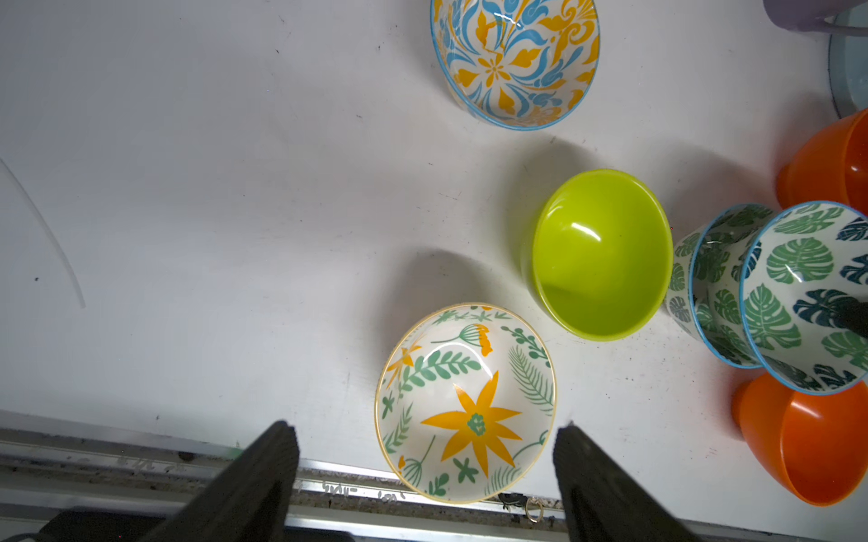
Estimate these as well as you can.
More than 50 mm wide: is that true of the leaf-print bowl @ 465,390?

yes

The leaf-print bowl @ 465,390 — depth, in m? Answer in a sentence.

From where the picture was taken, the leaf-print bowl @ 465,390 is about 0.238 m away.

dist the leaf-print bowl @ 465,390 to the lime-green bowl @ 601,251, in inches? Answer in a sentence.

The distance separating the leaf-print bowl @ 465,390 and the lime-green bowl @ 601,251 is roughly 6.0 in.

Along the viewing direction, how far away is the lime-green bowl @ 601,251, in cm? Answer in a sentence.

In this image, the depth of the lime-green bowl @ 601,251 is roughly 24.9 cm.

